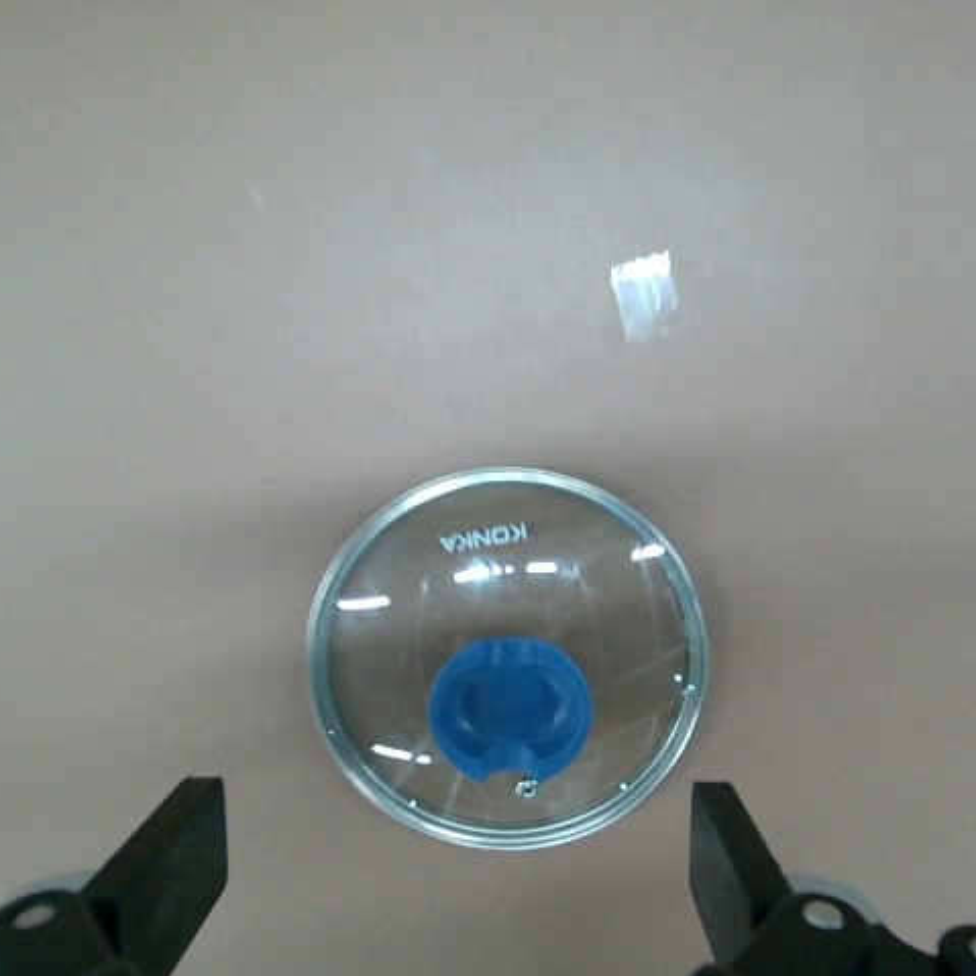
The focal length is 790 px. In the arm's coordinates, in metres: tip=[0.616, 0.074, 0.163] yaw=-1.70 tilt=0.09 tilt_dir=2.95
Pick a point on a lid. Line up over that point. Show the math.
Lid: pixel (508, 646)
Spot straight below the gripper: (489, 574)
Error right in the picture ≈ 0.008 m
Error up in the picture ≈ -0.020 m
Picture right, in the arm's axes = (cos(yaw), sin(yaw)) = (cos(-1.70), sin(-1.70)) = (-0.129, -0.992)
Picture up, in the arm's axes = (-sin(yaw), cos(yaw)) = (0.992, -0.129)
Move = error right × picture right + error up × picture up = 0.008 × (-0.129, -0.992) + (-0.020) × (0.992, -0.129) = (-0.021, -0.005) m
Target = tip + move = (0.616, 0.074) + (-0.021, -0.005) = (0.595, 0.069) m
Distance to move = √((-0.021)² + (-0.005)²) = 0.022 m
Lined up already (within 0.02 m)? 0.022 ≥ 0.02, so no
